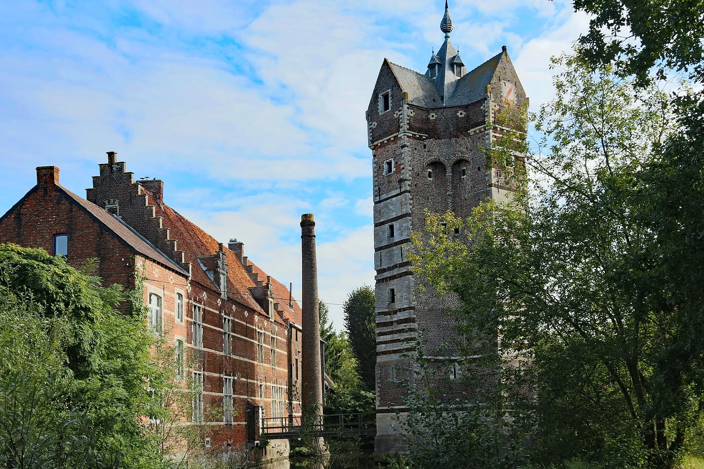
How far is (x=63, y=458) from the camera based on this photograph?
7.53m

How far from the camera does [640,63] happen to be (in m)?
11.8

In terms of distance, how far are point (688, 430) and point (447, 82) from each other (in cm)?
2263

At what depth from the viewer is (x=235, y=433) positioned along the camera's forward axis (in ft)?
104

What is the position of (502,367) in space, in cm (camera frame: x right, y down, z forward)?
(444, 393, 2016)

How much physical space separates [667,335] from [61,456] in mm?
14620

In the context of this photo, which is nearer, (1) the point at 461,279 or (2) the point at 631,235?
(2) the point at 631,235

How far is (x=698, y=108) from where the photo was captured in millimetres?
10273

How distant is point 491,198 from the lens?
99.0 ft

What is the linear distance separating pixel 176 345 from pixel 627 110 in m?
17.2

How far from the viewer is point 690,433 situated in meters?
17.3

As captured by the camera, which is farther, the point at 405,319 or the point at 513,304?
the point at 405,319

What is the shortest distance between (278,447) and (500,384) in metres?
22.7

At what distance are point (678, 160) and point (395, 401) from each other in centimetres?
2256

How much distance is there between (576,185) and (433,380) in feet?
45.3

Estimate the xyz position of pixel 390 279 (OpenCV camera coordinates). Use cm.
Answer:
(185, 213, 3247)

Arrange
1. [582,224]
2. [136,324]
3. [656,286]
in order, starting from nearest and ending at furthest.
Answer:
[656,286] < [582,224] < [136,324]

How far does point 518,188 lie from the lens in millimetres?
21141

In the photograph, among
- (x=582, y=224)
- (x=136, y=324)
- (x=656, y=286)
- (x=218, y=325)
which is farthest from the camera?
(x=218, y=325)

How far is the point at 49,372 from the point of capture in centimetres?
1451

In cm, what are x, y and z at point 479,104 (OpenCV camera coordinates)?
(613, -624, 3275)

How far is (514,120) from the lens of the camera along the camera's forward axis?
31.4m
